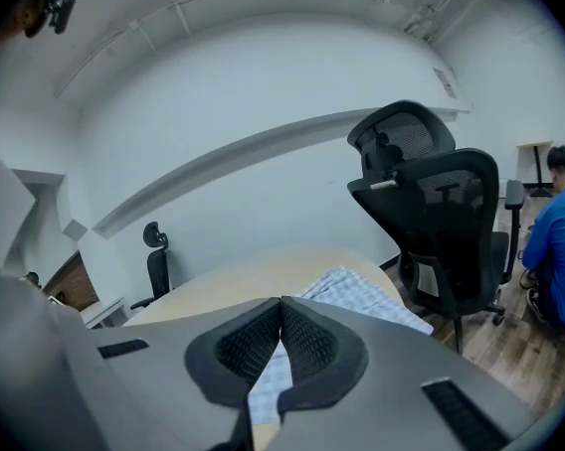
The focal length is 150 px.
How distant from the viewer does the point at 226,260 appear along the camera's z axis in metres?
1.146

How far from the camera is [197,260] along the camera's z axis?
112.7cm

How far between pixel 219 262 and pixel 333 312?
121.7 centimetres

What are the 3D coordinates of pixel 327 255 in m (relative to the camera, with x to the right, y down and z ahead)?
(0.149, 0.100, 0.482)

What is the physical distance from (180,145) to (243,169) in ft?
1.681

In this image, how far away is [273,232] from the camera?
1.160 metres

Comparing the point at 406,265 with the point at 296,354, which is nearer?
the point at 296,354

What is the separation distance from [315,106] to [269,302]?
1.319 metres

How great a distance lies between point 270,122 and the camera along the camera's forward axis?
94.9 centimetres

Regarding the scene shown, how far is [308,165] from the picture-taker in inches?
44.84

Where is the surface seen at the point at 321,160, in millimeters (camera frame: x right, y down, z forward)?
(319, -528, 1143)

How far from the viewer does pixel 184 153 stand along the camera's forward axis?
91.6cm

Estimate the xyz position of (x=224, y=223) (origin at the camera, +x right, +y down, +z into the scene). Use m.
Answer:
(-0.449, -0.019, 1.120)

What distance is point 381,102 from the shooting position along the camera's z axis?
0.994 meters

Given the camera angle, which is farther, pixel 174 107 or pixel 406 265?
pixel 174 107

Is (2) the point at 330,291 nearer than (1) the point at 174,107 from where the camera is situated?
Yes

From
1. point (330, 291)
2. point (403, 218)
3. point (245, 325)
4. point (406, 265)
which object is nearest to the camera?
point (245, 325)

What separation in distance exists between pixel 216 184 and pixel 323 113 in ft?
3.257

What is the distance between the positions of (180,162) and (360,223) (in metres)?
1.512

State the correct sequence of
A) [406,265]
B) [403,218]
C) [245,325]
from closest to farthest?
[245,325] → [403,218] → [406,265]

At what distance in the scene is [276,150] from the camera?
1.106 metres

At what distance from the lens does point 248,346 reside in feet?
0.232

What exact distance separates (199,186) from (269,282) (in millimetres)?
1004
